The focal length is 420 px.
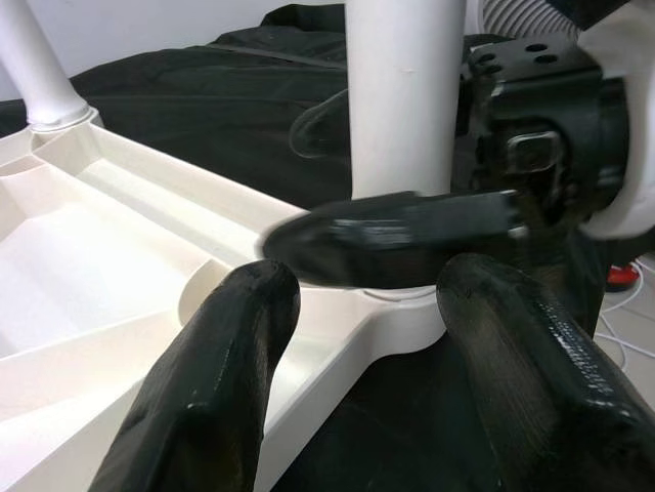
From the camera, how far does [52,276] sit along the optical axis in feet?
0.78

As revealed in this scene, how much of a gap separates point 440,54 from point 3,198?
0.29m

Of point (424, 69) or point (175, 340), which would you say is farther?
point (424, 69)

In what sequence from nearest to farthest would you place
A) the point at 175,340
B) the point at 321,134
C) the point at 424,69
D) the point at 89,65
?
the point at 175,340
the point at 424,69
the point at 321,134
the point at 89,65

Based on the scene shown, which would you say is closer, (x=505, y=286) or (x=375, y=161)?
(x=505, y=286)

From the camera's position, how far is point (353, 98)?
0.15m

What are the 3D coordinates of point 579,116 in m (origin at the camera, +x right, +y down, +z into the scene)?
(0.069, -0.036, 0.115)

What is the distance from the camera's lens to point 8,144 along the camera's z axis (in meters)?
0.33

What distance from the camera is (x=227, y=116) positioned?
432 millimetres

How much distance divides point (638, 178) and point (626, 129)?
0.046 feet

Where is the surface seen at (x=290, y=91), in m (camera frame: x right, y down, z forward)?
(-0.046, -0.172, 0.464)

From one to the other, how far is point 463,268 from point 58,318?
0.688 ft

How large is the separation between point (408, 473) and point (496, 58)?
0.469 feet

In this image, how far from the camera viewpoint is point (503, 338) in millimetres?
69

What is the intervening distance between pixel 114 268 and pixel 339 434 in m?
0.16

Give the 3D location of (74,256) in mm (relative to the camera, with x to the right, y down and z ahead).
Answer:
(-154, 7, 248)

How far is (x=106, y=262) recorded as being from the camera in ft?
0.79

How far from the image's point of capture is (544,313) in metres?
0.07

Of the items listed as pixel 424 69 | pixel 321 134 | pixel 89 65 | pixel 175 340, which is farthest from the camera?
pixel 89 65

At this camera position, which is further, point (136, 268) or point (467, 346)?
point (136, 268)

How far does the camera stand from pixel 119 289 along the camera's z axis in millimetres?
223

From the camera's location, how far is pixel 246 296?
7.5 cm

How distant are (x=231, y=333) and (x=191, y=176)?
21.9cm
